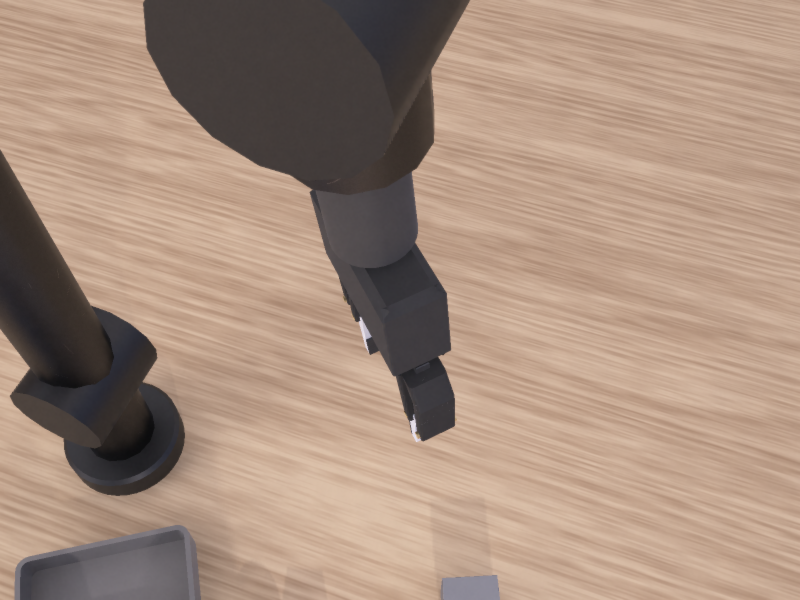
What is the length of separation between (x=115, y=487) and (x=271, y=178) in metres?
0.452

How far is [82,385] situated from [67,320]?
8.7 cm

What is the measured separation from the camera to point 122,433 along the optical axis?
83.8 centimetres

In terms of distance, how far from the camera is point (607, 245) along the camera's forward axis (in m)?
1.068

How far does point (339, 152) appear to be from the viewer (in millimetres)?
298

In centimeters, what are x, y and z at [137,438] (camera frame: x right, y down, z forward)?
(-26.3, 13.9, 86.3)

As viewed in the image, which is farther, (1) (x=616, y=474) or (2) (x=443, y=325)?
(1) (x=616, y=474)

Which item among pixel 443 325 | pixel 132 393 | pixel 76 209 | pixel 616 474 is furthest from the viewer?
pixel 76 209

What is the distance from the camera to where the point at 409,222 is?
1.320ft

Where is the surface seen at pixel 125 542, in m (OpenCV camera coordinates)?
(-0.266, 0.235, 0.837)

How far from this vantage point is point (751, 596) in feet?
2.729

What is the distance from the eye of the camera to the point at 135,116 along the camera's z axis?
119.8cm

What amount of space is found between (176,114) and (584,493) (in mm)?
745

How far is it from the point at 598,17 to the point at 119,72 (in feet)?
2.348

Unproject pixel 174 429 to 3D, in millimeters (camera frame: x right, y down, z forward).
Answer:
(-234, 134, 896)

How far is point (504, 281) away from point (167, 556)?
48.7cm

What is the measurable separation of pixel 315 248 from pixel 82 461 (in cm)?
36.9

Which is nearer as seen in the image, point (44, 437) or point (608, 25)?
point (44, 437)

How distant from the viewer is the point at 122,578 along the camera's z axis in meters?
0.842

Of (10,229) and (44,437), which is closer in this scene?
(10,229)

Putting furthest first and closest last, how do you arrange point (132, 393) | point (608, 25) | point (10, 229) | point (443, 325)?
point (608, 25), point (132, 393), point (10, 229), point (443, 325)

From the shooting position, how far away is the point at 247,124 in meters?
0.306

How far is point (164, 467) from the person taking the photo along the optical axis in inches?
34.93
